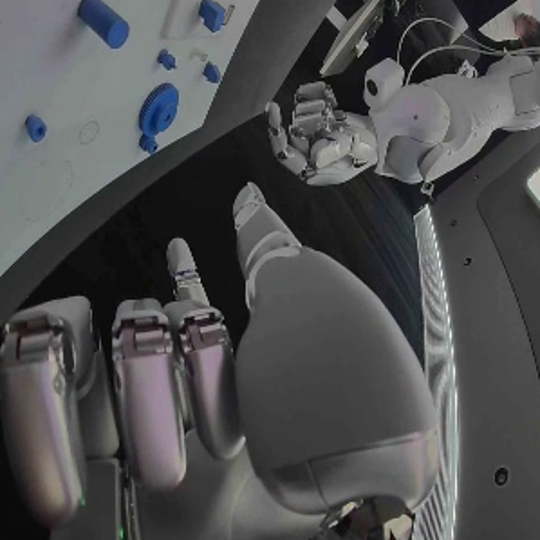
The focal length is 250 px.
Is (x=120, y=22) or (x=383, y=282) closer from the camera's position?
(x=120, y=22)

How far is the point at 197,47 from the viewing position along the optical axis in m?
0.24

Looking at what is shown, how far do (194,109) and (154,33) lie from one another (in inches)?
7.44

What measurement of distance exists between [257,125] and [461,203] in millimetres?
2543

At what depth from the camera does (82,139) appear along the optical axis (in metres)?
0.18

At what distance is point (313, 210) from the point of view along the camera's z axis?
1297 mm

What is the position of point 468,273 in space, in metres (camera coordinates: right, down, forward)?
(1.787, 0.017, 1.785)

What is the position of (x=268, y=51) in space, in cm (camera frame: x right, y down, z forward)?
(0.2, -36.9, 43.7)

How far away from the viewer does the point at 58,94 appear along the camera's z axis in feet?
0.39

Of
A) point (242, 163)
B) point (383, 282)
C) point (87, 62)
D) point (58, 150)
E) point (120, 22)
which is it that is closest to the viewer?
point (120, 22)

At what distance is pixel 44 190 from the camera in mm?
163

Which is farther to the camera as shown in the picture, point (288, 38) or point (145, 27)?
point (288, 38)

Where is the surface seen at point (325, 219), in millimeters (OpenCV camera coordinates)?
(317, -229, 1351)

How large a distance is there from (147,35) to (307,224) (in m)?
1.09

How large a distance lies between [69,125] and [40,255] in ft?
0.50

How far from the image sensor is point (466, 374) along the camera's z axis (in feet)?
4.35

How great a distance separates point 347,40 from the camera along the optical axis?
1.25m

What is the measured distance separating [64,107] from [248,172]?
950 mm

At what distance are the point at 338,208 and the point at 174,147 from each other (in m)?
1.28

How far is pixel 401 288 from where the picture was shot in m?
1.78

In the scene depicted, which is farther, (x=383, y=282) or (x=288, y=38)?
(x=383, y=282)

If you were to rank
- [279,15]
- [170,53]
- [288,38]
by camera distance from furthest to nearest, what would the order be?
[288,38] > [279,15] > [170,53]

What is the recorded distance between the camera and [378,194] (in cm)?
224.5
